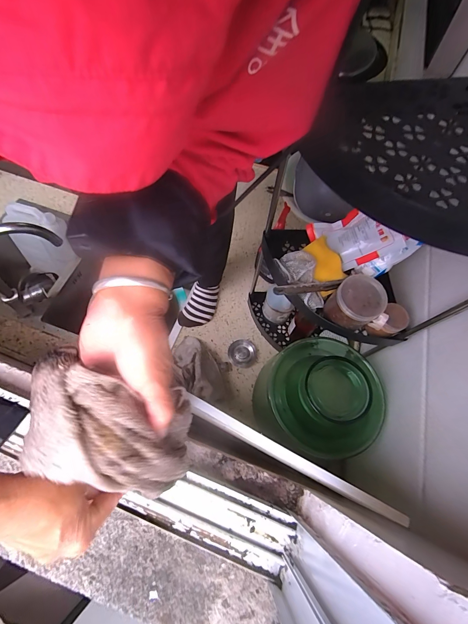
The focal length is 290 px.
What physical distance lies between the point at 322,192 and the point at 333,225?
1.036 feet

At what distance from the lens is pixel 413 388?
0.492 m

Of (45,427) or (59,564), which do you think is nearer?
(45,427)

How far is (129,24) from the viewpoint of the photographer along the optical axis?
3.48 inches

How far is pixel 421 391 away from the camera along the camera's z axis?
47.3cm

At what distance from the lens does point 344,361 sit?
1.697ft

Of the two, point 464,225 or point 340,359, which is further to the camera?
point 340,359

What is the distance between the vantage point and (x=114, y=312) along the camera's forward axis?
0.218 meters

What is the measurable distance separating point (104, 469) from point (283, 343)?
691 mm

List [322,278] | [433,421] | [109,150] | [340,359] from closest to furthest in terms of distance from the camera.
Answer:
[109,150] → [433,421] → [340,359] → [322,278]

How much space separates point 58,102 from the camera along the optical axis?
0.101m

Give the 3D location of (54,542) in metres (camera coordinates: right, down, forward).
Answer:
(-0.139, 0.178, 0.223)

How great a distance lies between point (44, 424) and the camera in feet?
0.716

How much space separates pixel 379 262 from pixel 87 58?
573mm

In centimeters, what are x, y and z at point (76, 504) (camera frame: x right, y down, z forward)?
(-12.7, 15.5, 23.4)

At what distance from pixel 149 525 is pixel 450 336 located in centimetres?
49.8

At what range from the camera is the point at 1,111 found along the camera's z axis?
10.6cm

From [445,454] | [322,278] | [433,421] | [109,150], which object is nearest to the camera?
[109,150]

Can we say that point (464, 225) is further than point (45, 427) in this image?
Yes

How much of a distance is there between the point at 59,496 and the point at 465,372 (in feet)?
1.666

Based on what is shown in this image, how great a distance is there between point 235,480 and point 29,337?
2.516ft

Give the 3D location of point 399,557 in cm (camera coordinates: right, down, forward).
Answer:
(9.5, 14.2, 16.7)

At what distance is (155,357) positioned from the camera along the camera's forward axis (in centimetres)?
21.7
